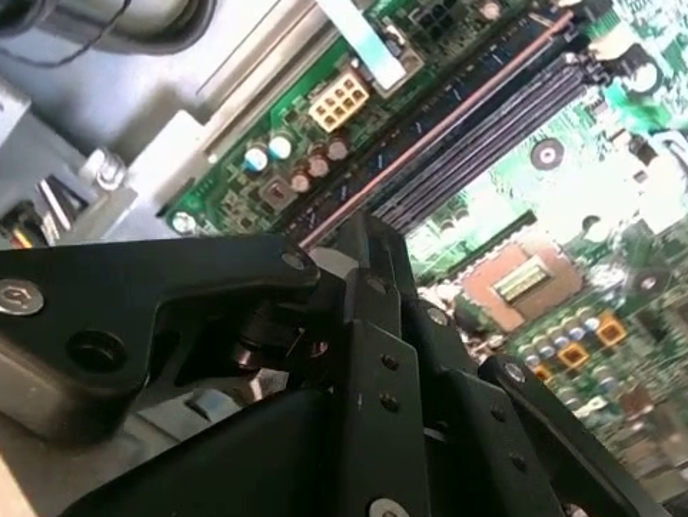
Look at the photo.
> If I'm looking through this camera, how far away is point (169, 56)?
Around 20.4 centimeters.
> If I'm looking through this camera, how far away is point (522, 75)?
Around 18.4 centimeters.
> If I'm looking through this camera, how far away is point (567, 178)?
Around 20.8 centimeters.
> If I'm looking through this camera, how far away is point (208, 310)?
Around 9.5 centimeters.
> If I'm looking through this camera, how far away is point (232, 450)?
Around 7.1 centimeters.
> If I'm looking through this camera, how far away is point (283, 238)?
Around 11.9 centimeters.
